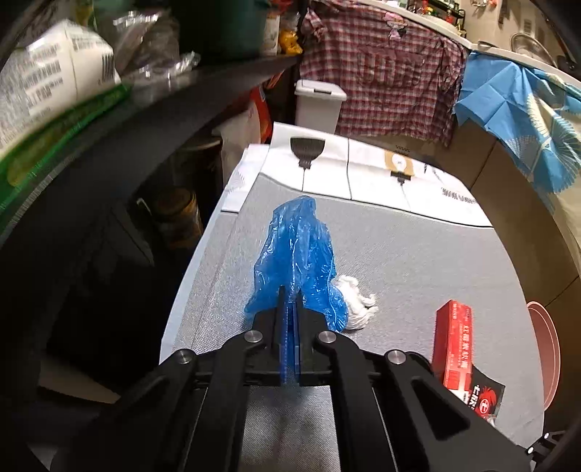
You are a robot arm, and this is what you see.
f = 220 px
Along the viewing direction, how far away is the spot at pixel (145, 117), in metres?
roughly 0.089 meters
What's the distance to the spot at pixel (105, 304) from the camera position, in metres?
roughly 0.210 meters
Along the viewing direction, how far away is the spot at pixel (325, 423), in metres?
roughly 0.121 meters
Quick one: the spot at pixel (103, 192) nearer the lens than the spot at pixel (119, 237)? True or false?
true
